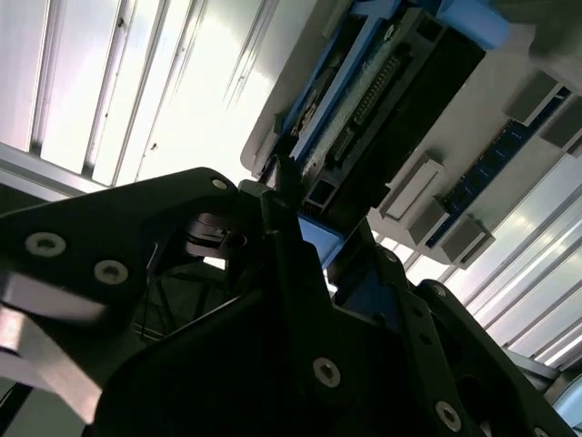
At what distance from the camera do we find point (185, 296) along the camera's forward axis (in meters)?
1.376

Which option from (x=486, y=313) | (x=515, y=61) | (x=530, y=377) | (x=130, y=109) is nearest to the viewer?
(x=515, y=61)

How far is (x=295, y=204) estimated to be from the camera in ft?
0.387

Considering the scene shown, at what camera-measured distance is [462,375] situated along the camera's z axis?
9.5 centimetres

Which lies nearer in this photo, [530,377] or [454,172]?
[454,172]

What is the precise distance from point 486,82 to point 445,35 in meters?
0.180

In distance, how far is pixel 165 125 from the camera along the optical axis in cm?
26.6

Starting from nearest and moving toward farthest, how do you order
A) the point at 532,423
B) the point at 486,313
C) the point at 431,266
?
1. the point at 532,423
2. the point at 431,266
3. the point at 486,313

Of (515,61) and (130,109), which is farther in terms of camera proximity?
(130,109)

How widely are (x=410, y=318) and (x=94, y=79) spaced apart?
25.9cm

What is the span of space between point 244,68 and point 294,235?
0.183 m

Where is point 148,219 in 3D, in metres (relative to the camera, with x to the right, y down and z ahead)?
(-0.032, 0.001, 0.082)

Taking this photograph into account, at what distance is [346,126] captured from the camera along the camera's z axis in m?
0.109

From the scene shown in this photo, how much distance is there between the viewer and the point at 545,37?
11.1 centimetres

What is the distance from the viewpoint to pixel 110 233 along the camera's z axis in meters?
0.073

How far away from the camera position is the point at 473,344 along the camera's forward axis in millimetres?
100

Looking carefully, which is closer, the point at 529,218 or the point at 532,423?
the point at 532,423

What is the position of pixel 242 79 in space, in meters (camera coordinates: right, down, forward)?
(-0.032, -0.095, 0.249)

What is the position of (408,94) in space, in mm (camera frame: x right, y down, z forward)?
(33, -34, 99)

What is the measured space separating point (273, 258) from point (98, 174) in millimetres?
250

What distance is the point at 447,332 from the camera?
0.344 ft

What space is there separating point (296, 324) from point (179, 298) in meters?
1.407

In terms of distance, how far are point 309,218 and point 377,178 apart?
2.5 cm
